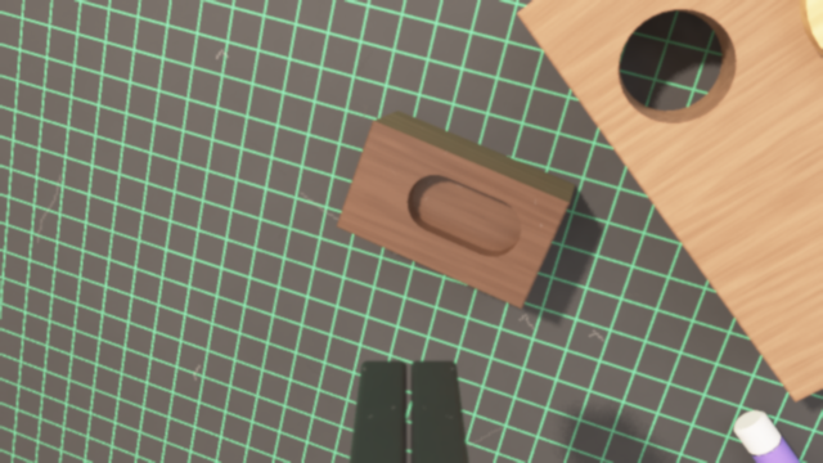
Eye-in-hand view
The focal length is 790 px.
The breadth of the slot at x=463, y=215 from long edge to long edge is 1.8 centimetres.
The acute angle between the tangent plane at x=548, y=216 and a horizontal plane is 0°.
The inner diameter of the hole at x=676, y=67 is 2.9 centimetres.
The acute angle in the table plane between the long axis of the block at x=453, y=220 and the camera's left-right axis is 20°.
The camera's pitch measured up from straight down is 21°.
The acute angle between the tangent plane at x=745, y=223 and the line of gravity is 90°.
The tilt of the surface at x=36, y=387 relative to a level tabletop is 0°.
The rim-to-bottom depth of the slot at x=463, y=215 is 0.6 centimetres.
